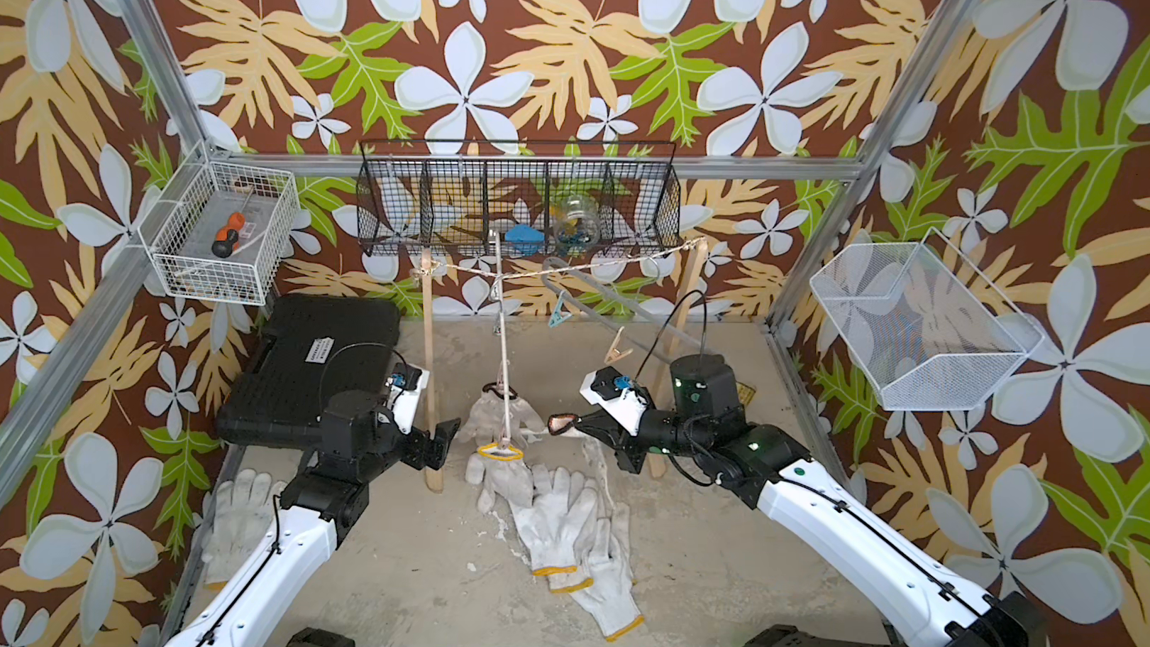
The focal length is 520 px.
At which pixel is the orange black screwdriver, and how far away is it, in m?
(228, 238), 0.811 m
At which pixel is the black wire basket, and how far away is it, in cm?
(465, 197), 100.7 cm
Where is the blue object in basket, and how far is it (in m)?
(522, 238), 0.959 m
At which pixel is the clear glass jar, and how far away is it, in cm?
(579, 229), 99.5 cm
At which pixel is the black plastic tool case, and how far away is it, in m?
(292, 381), 1.034 m
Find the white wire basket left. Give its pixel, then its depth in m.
(222, 229), 0.817 m
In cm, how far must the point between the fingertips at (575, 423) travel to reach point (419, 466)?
23.0
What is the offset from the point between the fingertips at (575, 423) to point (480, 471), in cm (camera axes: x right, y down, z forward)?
-14.3, 10.0, 15.7
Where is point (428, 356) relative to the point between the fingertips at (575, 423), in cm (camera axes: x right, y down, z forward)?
-22.0, -9.9, 5.8
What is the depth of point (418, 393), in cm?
70.9
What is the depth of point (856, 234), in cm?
100.3
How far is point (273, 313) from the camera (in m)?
1.169
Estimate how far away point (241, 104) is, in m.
0.881
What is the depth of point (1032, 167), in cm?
66.0
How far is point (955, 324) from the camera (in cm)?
77.0
